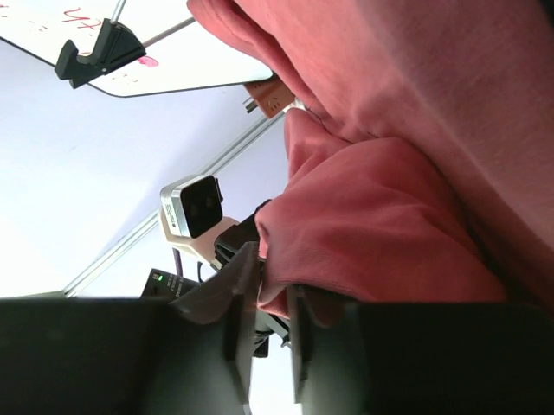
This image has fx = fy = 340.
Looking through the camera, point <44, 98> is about 50cm away.
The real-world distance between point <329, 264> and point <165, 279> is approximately 23cm.
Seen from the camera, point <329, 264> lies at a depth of 9cm.
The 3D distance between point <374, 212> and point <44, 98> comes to 58cm.
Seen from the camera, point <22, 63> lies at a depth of 45cm.
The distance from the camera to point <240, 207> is 94cm.
